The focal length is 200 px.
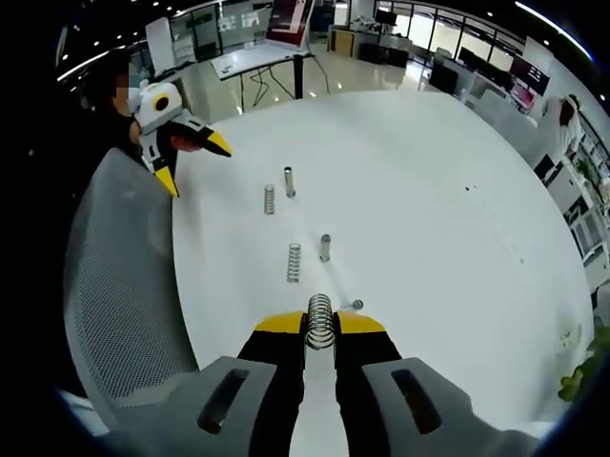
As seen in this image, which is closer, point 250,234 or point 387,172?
point 250,234

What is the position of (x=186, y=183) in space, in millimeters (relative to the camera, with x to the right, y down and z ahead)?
(-268, -90, 363)

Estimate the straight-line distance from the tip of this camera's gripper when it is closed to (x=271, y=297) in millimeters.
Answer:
142

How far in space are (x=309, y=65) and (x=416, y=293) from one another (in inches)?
170.00

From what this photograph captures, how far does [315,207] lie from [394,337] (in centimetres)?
22.9

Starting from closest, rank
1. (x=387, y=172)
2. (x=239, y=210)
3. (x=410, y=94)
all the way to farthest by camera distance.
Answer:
(x=239, y=210) < (x=387, y=172) < (x=410, y=94)

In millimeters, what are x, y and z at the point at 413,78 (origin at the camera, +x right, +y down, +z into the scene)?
(2190, -3213, 3133)

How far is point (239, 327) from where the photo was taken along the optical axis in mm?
227

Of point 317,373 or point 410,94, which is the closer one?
point 317,373

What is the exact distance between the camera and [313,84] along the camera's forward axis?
2.403 metres

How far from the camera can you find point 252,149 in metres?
0.410

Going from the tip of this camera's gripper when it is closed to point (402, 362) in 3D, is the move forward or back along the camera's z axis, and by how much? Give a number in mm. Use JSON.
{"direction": "back", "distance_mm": 71}

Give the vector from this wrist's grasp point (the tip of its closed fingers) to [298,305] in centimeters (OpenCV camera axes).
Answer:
(-2.2, 4.1, 12.0)

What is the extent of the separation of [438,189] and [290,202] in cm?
29.6

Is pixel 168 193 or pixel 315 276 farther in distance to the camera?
pixel 168 193

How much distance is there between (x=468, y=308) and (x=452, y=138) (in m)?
0.497

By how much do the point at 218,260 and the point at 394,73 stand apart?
4756 mm

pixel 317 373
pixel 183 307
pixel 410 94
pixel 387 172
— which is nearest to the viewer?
pixel 317 373

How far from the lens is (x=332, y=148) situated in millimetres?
408

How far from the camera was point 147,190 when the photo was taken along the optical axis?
0.961 ft

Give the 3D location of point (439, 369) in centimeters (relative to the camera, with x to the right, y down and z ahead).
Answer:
(17.7, 20.1, 18.4)

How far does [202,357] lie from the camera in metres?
0.200

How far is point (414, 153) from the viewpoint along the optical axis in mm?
408

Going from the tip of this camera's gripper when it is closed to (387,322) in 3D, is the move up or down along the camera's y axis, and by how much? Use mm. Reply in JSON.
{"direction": "down", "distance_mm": 65}

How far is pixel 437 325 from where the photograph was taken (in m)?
0.220

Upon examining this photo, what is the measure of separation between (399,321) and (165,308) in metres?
0.348

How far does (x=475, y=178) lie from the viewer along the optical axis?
1.238 feet
